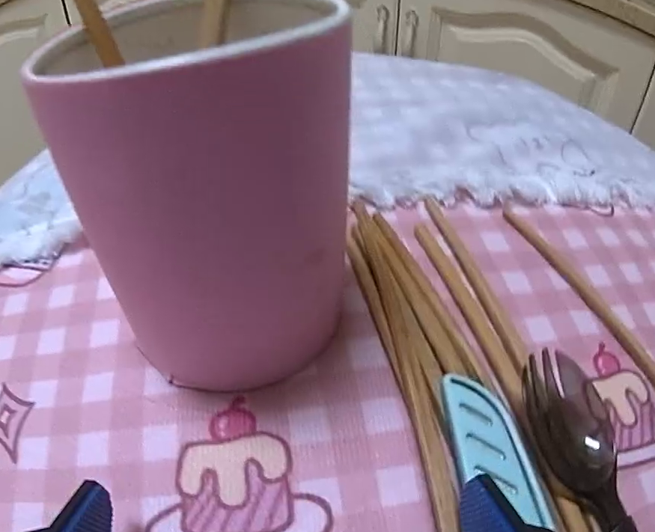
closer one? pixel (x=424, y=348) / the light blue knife The light blue knife
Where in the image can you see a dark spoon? (x=584, y=424)
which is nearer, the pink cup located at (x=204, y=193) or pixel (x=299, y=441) The pink cup located at (x=204, y=193)
